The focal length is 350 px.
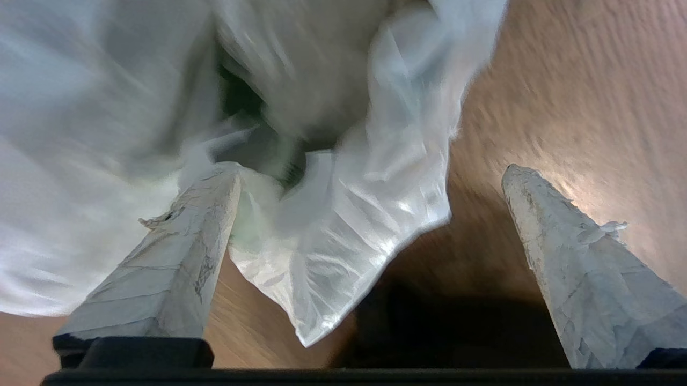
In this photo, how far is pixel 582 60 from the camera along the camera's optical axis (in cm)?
38.0

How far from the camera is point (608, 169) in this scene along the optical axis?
0.431 meters

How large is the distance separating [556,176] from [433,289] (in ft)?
0.871

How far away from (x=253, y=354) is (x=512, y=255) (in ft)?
2.016

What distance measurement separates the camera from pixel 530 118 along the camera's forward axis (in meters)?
0.419

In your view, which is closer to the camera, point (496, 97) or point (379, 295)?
point (496, 97)

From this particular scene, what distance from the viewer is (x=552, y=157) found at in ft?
1.428

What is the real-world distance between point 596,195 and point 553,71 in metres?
0.182

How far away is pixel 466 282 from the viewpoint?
564mm

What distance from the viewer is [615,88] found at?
386 millimetres

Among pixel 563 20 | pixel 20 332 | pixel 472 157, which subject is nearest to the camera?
pixel 563 20

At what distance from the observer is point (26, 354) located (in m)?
1.030

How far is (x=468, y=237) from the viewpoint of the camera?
521 millimetres

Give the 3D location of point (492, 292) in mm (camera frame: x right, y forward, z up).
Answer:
(245, 566, -163)

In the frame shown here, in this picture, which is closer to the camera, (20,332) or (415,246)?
(415,246)

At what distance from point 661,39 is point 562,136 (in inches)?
5.06

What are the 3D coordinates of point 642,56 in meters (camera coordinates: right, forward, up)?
(0.321, 0.367, 0.149)

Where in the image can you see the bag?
(343, 225)
